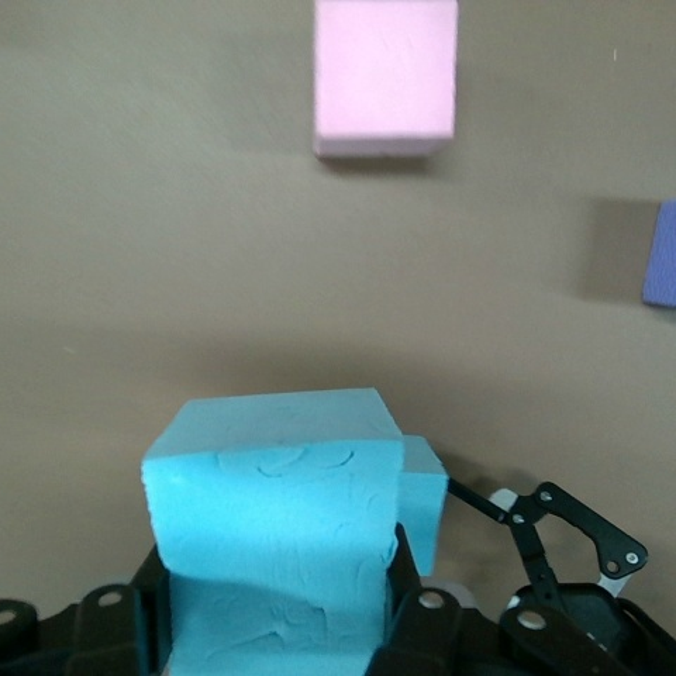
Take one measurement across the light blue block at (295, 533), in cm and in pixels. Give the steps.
Actual size: about 5.5 cm
Edges: (154, 533), (392, 533)
Size in the image = 392 - 154 = 238 px
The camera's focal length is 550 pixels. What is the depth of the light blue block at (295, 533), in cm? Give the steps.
Distance from the camera = focal length * actual size / size in the image = 550 * 5.5 / 238 = 12.7 cm
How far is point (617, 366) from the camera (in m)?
0.334
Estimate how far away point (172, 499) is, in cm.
12.3
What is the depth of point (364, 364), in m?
0.326
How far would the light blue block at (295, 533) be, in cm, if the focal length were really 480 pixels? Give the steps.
Distance from the camera = focal length * actual size / size in the image = 480 * 5.5 / 238 = 11.1 cm
